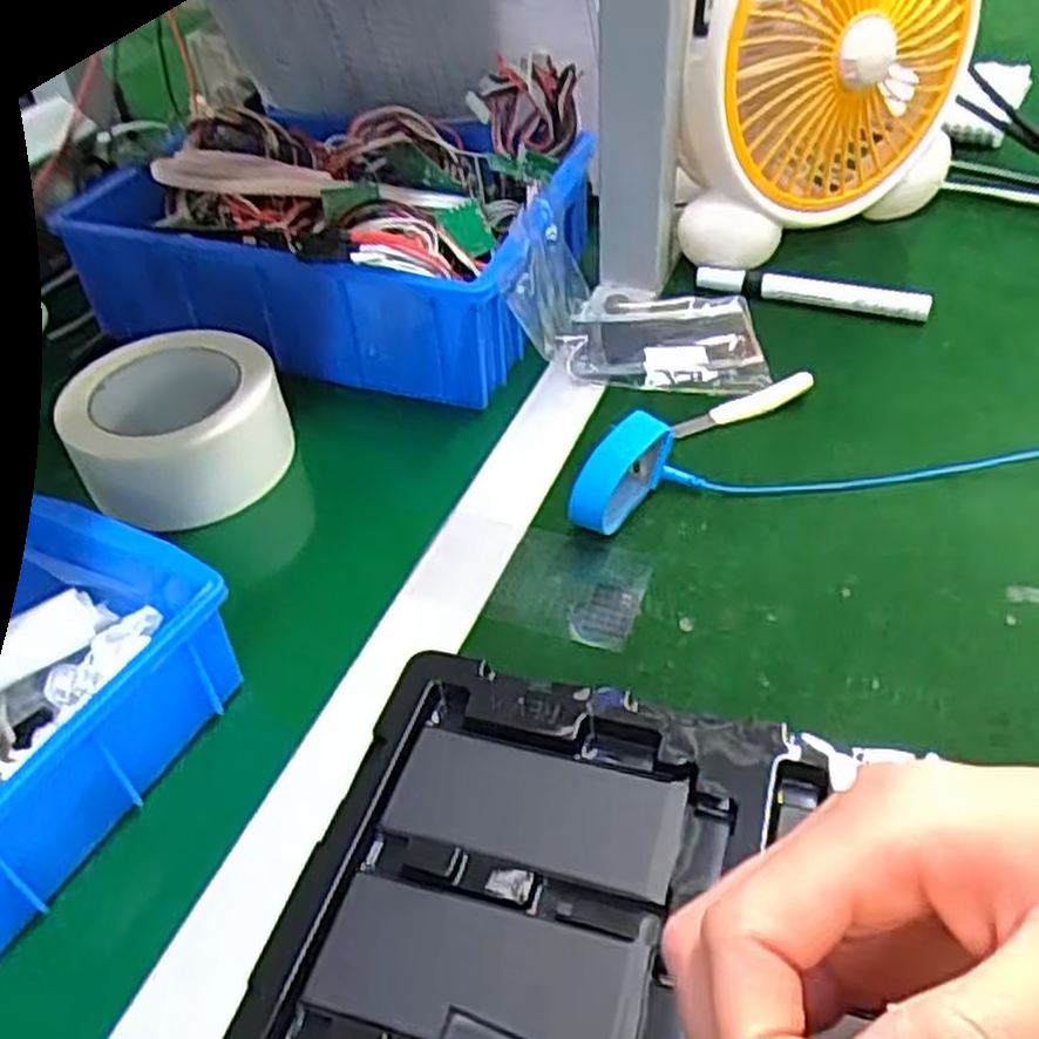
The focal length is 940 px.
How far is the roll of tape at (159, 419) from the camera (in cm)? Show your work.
Edge pixels: (54, 428), (294, 428)
Actual size: about 12.6 cm
Apparent size = 294 - 54 = 240 px
Distance from the camera = focal length * actual size / apparent size = 940 * 12.6 / 240 = 49.4 cm
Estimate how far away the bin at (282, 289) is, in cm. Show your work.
Edge pixels: (54, 231), (589, 193)
Actual size: about 33.4 cm
Apparent size = sqrt((589 - 54)^2 + (231 - 193)^2) = 536 px
Distance from the camera = focal length * actual size / apparent size = 940 * 33.4 / 536 = 58.6 cm
